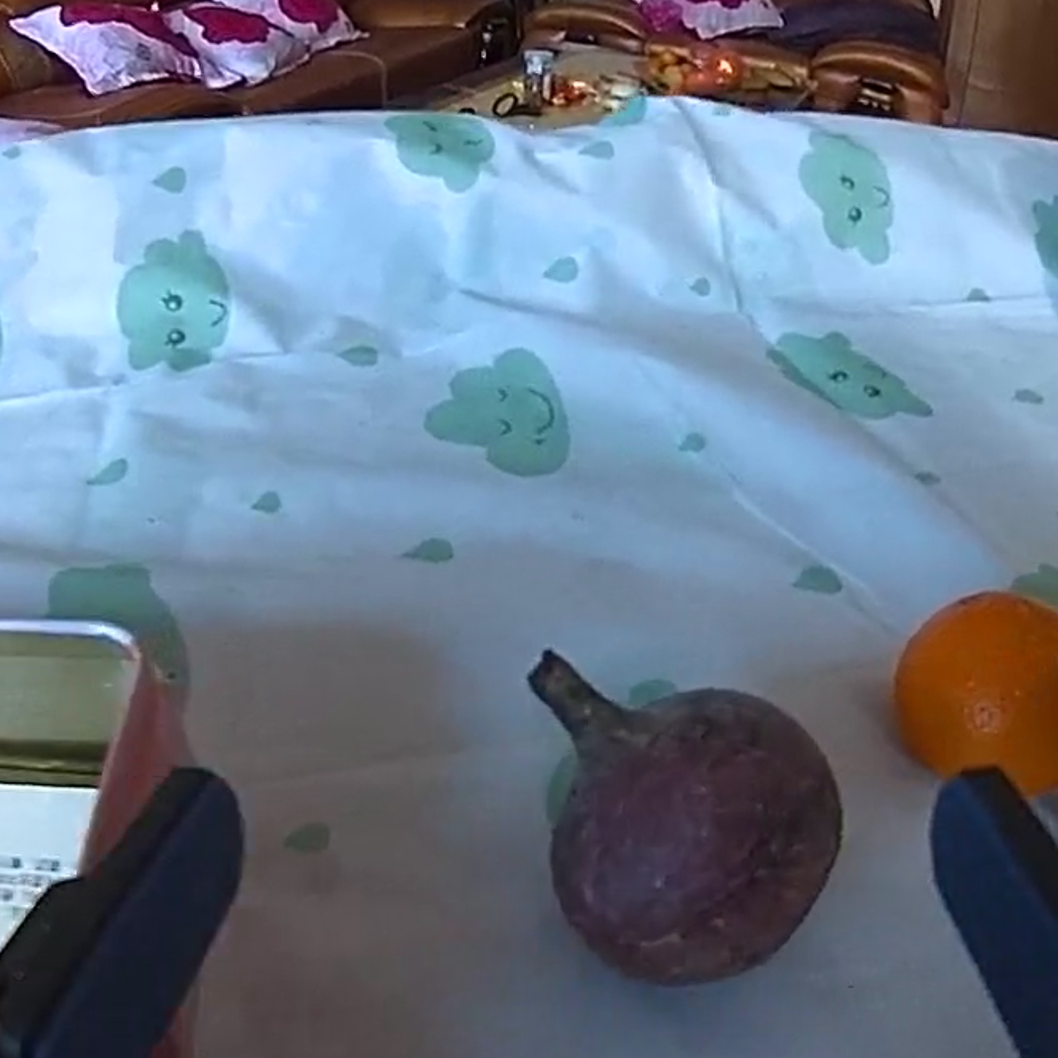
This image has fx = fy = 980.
If a banner gradually covered the image from the bottom up, which of the dark purple fruit at 695,838 or the orange fruit at 988,666 would be hidden first? -> the dark purple fruit
Compared with the spot now at the image centre, does the orange fruit at 988,666 slip out of the picture later or earlier when the camera turns left? -> earlier
Would a gripper starting at the left edge of the image have less or more risk of hitting the dark purple fruit at 695,838 than one at the right edge? -> less
Does a tool sliding straight from the stem at 553,681 to the orange fruit at 988,666 move toward the image's left edge? -> no
